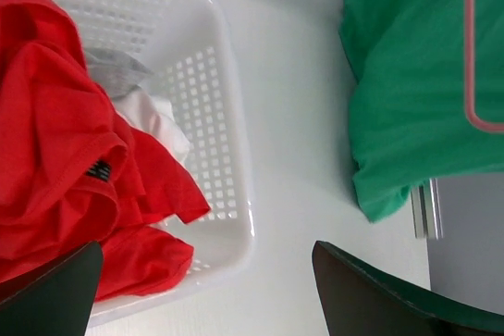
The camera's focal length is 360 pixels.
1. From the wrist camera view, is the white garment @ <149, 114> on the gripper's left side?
yes
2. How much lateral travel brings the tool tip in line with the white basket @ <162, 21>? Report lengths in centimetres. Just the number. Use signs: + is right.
-5
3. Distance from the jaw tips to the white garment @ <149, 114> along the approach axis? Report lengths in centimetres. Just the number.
17
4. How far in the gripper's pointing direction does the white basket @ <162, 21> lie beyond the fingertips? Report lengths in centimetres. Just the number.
28
